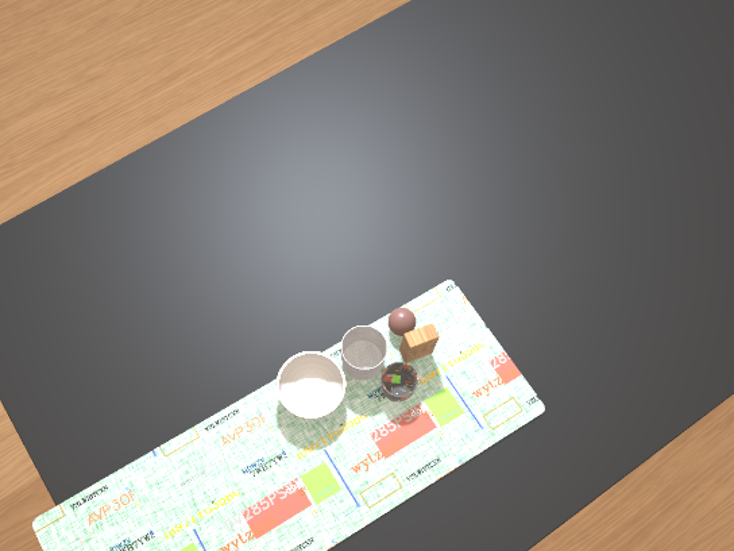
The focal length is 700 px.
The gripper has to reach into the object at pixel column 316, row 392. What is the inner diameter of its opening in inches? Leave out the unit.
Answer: 3.4
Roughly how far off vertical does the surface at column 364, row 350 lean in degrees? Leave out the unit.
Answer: 90
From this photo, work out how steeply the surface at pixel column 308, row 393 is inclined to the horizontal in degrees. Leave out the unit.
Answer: 0
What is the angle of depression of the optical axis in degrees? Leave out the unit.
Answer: 66
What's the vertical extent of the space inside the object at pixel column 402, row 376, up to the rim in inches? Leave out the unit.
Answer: 1.2
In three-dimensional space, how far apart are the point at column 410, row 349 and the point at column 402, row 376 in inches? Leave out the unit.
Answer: 2.5
